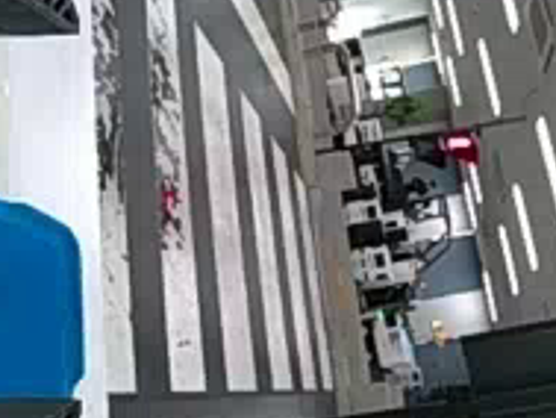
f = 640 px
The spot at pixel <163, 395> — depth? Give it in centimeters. 259
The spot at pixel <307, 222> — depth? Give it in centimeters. 681
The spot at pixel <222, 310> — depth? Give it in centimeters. 353
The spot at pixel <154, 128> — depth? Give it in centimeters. 304
